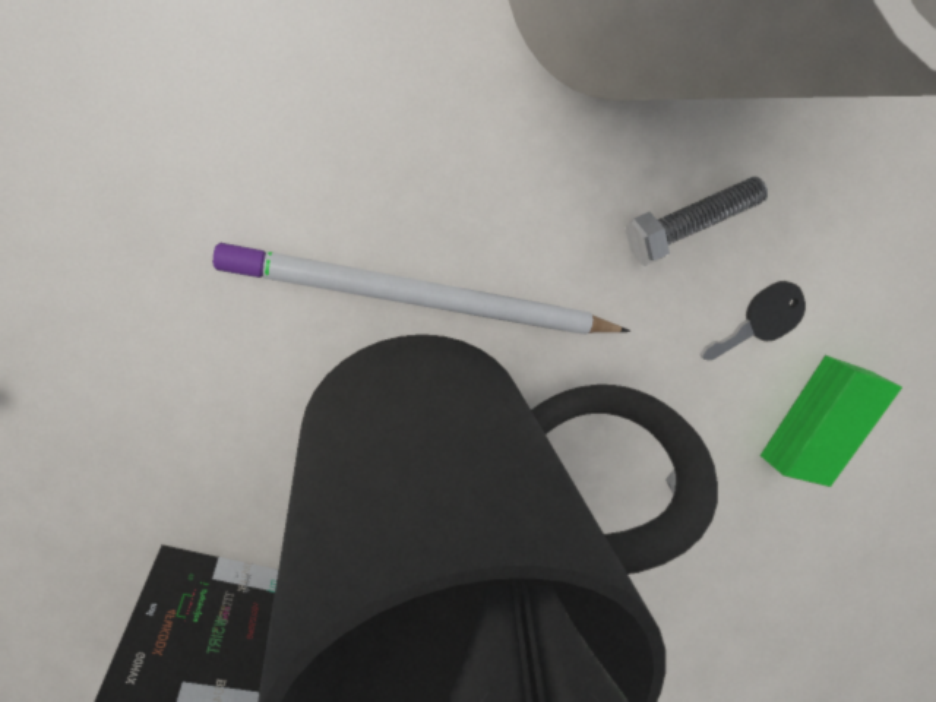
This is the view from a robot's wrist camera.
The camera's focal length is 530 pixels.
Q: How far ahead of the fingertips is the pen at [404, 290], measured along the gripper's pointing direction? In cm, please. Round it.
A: 9cm.
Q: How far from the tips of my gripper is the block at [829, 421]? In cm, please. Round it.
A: 19cm.
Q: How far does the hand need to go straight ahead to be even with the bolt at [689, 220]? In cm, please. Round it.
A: 10cm.
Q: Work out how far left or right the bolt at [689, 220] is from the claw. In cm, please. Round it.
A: 7cm to the right.
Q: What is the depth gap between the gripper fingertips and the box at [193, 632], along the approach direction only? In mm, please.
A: 65mm.
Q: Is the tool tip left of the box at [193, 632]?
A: No.
